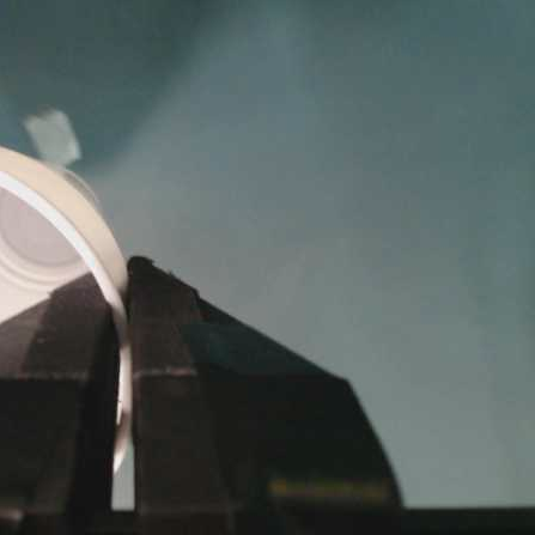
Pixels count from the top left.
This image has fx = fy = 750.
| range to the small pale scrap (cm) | 23 |
